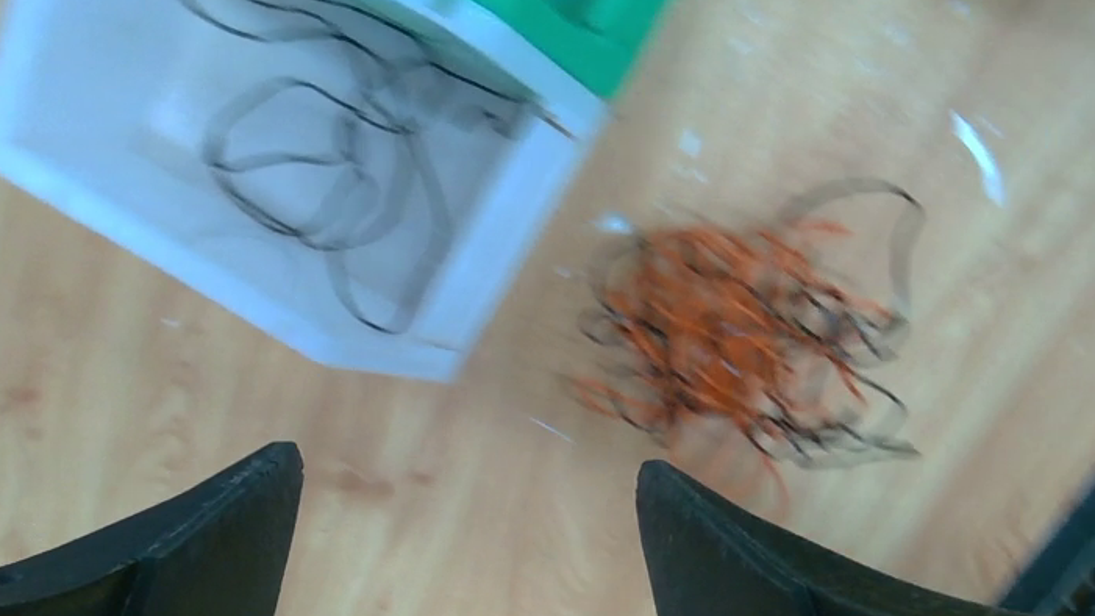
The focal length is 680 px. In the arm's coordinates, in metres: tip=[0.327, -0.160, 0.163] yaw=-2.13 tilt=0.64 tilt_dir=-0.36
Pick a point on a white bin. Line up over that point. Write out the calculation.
White bin: pixel (78, 139)
Where the gripper would land: (523, 337)
Gap right in the picture ≈ -0.150 m
Gap up in the picture ≈ 0.076 m
Picture right, in the arm's axes = (cos(yaw), sin(yaw)) = (cos(-2.13), sin(-2.13)) = (-0.531, -0.848)
Picture up, in the arm's axes = (-sin(yaw), cos(yaw)) = (0.848, -0.531)
Move = gap right × picture right + gap up × picture up = -0.150 × (-0.531, -0.848) + 0.076 × (0.848, -0.531) = (0.144, 0.087) m
Target = tip + move = (0.327, -0.160) + (0.144, 0.087) = (0.471, -0.073) m
Distance to move = √(0.144² + 0.087²) = 0.168 m
Already lined up (within 0.02 m)? 0.168 ≥ 0.02, so no
